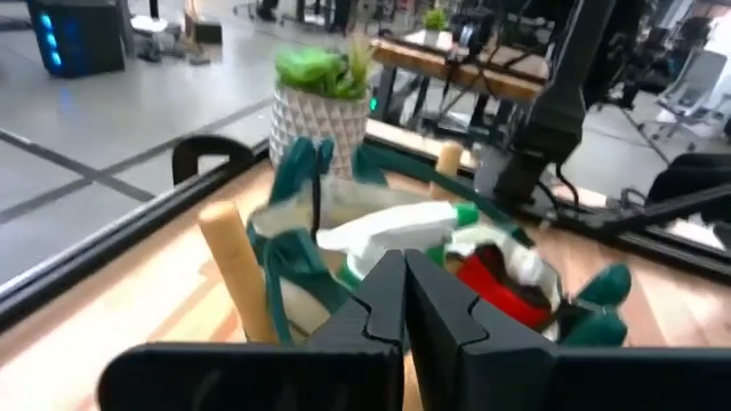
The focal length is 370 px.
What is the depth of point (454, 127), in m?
2.77
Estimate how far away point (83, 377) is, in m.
0.26
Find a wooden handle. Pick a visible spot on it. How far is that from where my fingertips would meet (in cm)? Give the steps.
Where the fingertips would meet: at (402, 273), depth ≈ 11.0 cm
Wooden handle: at (219, 218), depth ≈ 15.8 cm
Forward = object depth - fingertip depth = 15.8 - 11.0 = 4.8 cm
Right of the fingertips ≈ -7.4 cm
Down from the fingertips ≈ -1.5 cm
Total distance = √(forward² + right² + down²) = √(4.8² + (-7.4)² + (-1.5)²) = 8.9 cm
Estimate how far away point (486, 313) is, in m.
0.07
